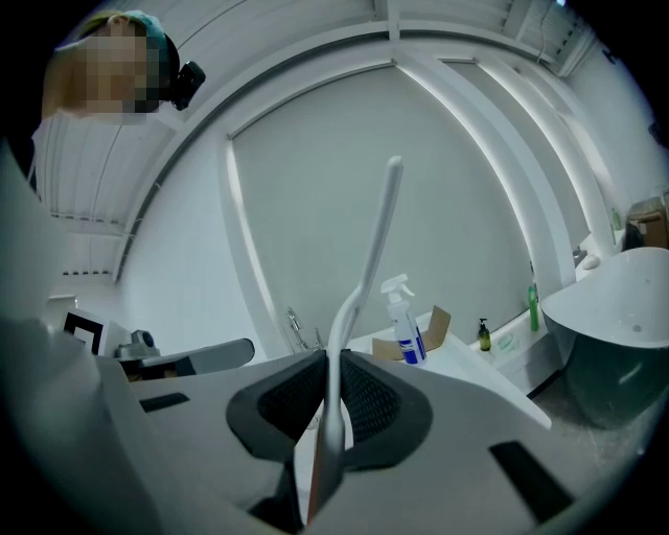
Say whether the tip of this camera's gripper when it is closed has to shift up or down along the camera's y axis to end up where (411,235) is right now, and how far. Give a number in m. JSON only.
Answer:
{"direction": "up", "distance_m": 0.224}

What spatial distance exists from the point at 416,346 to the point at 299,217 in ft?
2.657

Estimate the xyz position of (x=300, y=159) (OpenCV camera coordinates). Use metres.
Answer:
(-0.219, -0.687, 0.857)

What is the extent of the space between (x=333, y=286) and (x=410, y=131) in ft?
3.424

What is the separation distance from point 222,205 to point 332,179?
659mm

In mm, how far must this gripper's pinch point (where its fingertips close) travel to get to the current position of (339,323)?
20

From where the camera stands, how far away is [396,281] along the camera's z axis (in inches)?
14.62

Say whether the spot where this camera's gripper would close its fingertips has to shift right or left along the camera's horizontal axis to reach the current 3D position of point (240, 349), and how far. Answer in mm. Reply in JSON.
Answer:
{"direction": "left", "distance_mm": 93}

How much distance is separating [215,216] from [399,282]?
100.1 centimetres

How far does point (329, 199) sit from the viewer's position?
824mm

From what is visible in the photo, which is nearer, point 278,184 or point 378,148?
point 378,148

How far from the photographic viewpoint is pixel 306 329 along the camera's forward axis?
847mm

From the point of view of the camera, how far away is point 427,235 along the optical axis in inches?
28.72

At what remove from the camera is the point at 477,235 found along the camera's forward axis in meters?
0.668

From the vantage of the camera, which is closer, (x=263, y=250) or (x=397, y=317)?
(x=397, y=317)

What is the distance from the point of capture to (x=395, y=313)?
1.239 feet

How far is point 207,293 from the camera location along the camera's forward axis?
0.778 meters

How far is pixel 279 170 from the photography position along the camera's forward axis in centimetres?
88.3

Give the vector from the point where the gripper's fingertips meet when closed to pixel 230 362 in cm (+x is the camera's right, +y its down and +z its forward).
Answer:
(-9.9, 4.1, 2.2)

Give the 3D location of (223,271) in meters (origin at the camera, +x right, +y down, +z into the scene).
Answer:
(-0.605, 0.010, 0.746)

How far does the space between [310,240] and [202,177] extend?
3.101ft

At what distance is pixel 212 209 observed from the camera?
0.776m

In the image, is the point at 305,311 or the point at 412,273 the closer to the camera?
the point at 412,273

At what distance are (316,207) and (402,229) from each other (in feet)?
1.568

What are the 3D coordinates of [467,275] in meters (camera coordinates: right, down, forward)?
(0.689, 0.031, 0.685)
